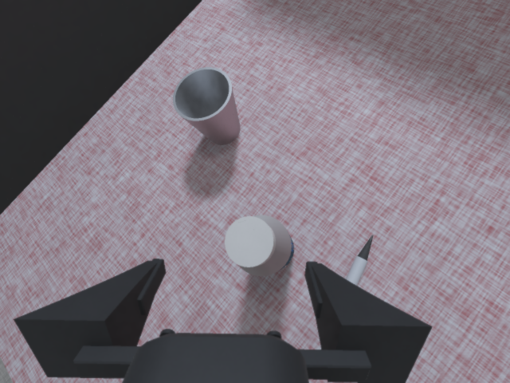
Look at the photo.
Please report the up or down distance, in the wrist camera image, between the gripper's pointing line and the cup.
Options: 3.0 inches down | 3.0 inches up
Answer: 3.0 inches up
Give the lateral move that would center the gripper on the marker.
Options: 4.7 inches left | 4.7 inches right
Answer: 4.7 inches right
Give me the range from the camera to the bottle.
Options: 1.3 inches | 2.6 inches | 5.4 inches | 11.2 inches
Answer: 5.4 inches
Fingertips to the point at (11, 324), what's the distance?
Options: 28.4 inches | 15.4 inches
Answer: 15.4 inches
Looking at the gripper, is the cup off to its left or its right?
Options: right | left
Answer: left
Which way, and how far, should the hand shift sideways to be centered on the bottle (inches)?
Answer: 0.5 inches right
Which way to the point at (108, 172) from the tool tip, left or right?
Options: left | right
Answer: left
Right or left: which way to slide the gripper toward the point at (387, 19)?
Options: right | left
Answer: right
